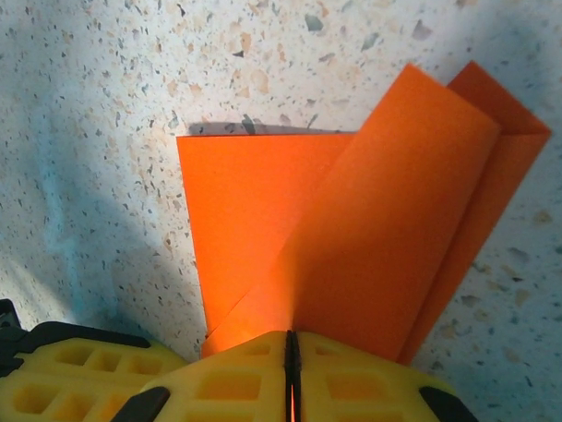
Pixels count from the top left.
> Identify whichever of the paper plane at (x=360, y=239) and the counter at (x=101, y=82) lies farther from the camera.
The counter
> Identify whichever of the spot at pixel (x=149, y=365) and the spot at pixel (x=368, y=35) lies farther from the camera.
The spot at pixel (x=149, y=365)
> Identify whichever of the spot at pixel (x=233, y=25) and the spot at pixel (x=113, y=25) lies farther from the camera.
The spot at pixel (x=113, y=25)
